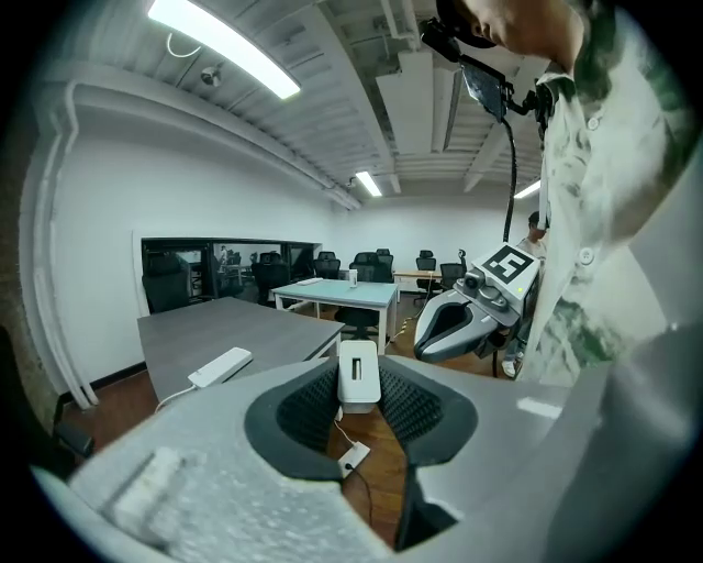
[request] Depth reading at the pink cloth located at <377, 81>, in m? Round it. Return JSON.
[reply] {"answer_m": null}
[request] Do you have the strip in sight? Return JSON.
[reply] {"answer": true}
